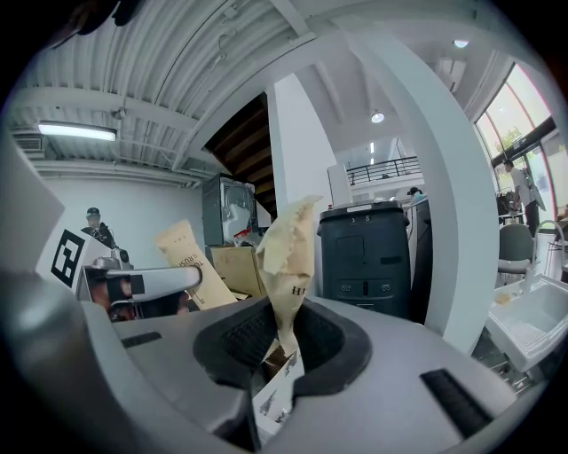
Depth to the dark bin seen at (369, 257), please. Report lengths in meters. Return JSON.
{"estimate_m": 0.66}
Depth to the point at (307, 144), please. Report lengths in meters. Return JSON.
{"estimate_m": 1.36}
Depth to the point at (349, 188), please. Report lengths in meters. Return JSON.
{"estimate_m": 1.86}
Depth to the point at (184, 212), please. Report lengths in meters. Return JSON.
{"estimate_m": 2.60}
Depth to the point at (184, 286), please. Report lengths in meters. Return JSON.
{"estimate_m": 0.12}
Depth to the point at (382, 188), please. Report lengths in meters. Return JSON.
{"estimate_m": 4.51}
